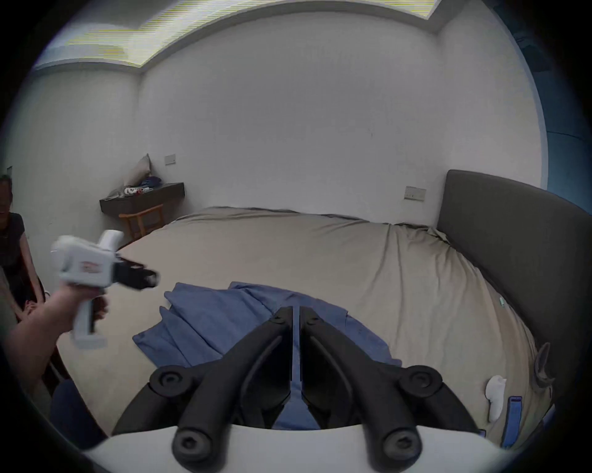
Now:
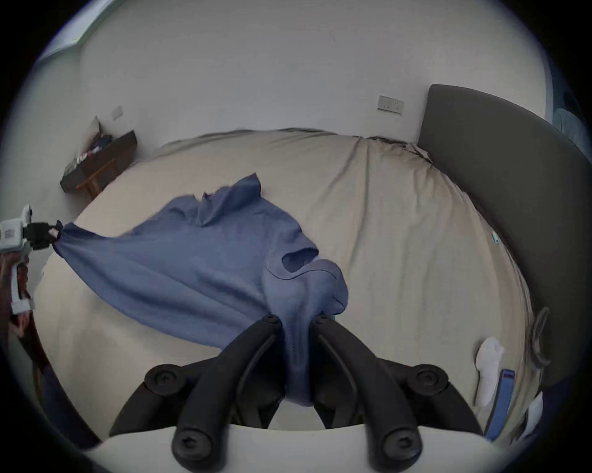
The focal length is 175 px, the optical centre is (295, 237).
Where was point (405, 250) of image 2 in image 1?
[431, 325]
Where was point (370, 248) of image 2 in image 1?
[408, 325]
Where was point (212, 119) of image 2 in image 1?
[261, 194]
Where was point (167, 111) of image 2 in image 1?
[219, 175]
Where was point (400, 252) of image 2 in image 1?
[427, 326]
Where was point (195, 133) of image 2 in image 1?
[242, 203]
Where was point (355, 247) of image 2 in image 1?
[398, 325]
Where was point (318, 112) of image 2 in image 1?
[354, 200]
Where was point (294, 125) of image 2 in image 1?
[333, 211]
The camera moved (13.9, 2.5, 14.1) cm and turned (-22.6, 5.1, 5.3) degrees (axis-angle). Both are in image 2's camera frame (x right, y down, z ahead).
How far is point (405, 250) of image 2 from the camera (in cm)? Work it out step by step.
Same point in image 1: (431, 325)
Lens distortion: too large to triangulate
Estimated depth ≈ 31.7 cm
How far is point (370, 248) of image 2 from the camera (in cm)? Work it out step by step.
Same point in image 1: (408, 325)
Lens distortion: too large to triangulate
Estimated depth ≈ 32.2 cm
